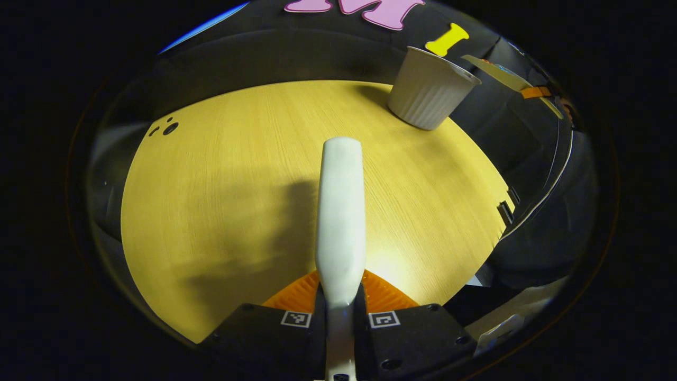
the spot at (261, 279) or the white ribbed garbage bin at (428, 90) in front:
The spot at (261, 279)
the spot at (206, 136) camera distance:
24.6 centimetres
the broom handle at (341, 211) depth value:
11.4 centimetres
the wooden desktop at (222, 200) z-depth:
20.2 centimetres
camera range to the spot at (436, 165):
32.6 centimetres
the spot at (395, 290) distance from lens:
9.6 centimetres
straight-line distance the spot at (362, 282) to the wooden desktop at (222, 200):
21.6 centimetres
